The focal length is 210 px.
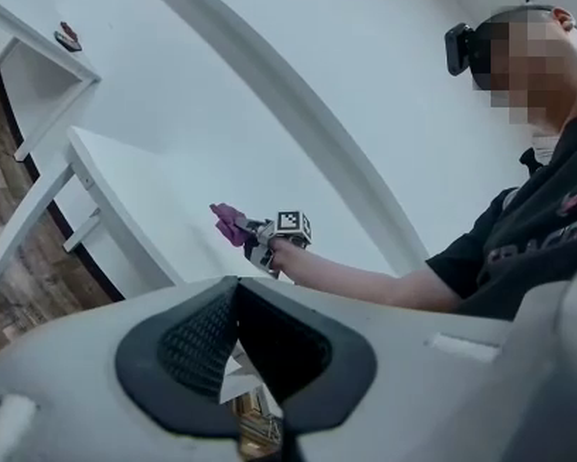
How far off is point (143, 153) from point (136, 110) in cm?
35.6

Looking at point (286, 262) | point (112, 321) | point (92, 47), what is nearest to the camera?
point (112, 321)

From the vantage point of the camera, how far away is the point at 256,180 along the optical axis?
96.7 cm

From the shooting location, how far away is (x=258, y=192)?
98.1cm

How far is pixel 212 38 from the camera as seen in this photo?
2.454 ft

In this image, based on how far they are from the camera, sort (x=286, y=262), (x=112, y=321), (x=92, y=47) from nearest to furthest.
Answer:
(x=112, y=321) → (x=286, y=262) → (x=92, y=47)

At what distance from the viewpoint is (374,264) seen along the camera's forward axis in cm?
120.7

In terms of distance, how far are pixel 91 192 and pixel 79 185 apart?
29.47 inches

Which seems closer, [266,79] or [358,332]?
[358,332]

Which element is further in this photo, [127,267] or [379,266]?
[379,266]

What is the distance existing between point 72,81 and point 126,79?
12.96 inches

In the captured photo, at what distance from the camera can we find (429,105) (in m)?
0.96

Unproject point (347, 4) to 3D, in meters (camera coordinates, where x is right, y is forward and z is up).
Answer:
(0.393, 0.737, 1.114)

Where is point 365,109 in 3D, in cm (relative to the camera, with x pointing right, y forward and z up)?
(37.3, 87.1, 52.2)

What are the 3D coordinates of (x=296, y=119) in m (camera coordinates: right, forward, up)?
(0.056, 0.947, 0.528)

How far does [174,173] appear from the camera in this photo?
34.29 inches

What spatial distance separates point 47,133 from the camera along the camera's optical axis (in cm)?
62.6

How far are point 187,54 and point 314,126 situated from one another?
0.75m

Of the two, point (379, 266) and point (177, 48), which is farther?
point (379, 266)

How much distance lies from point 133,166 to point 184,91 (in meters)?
0.56

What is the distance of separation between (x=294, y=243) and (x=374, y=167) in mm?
633

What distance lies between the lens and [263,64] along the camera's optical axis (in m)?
0.84

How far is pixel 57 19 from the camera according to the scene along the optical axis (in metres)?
0.34
